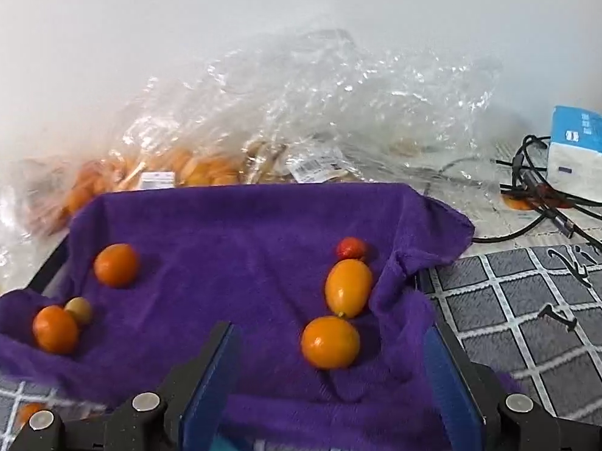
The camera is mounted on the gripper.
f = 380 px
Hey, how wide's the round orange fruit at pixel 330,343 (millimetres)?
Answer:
35 mm.
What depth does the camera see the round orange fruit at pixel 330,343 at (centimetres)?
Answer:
20.6 cm.
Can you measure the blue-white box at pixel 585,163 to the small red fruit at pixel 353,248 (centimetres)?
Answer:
25.9 cm.
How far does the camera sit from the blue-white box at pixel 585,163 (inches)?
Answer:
12.4 in.
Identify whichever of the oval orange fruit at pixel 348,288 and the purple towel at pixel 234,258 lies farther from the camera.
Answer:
The purple towel.
